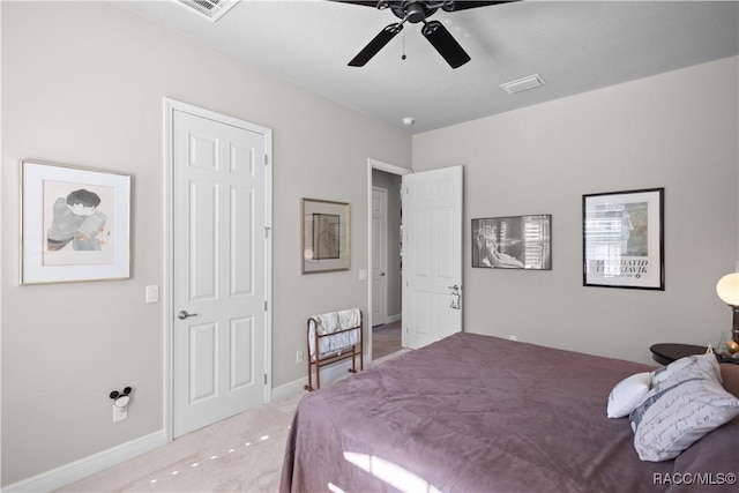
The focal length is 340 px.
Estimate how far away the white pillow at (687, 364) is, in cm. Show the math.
Edges: (653, 372), (720, 370)
Physical size ≈ 28.0 cm
Apparent size = √((720 − 653)² + (372 − 370)²) = 67 px
Depth = focal length × physical size ÷ apparent size = 340 × 28.0 ÷ 67 = 142.1 cm
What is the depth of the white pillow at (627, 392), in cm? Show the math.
Edges: (649, 372), (608, 418)
Physical size ≈ 26.7 cm
Apparent size = √((649 − 608)² + (418 − 372)²) = 62 px
Depth = focal length × physical size ÷ apparent size = 340 × 26.7 ÷ 62 = 146.4 cm
